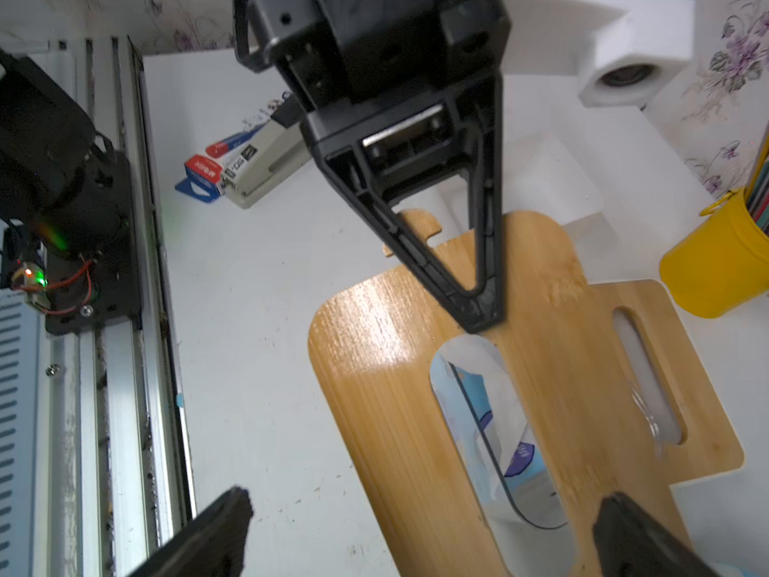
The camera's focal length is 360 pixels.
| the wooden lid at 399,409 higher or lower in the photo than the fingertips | higher |
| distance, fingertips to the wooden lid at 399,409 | 4.5 cm |
